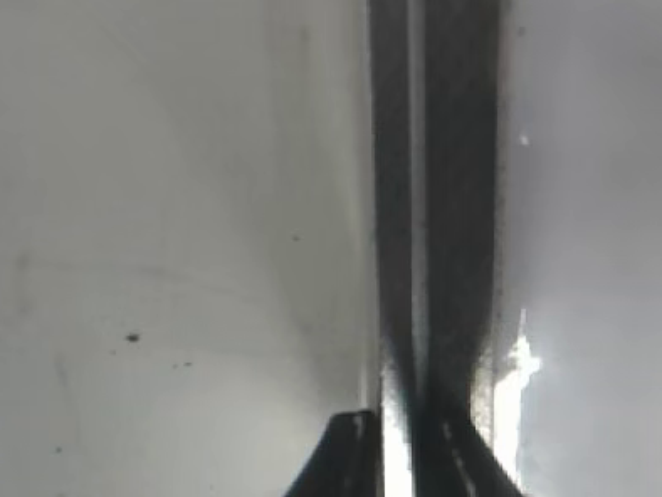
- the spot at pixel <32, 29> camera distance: 10 cm.
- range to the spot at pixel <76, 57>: 10 cm.
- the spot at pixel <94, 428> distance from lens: 13 cm.
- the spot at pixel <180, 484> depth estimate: 13 cm.
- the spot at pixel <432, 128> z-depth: 10 cm.
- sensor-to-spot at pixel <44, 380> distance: 12 cm.
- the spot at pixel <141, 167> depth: 11 cm.
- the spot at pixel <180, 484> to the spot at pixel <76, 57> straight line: 7 cm.
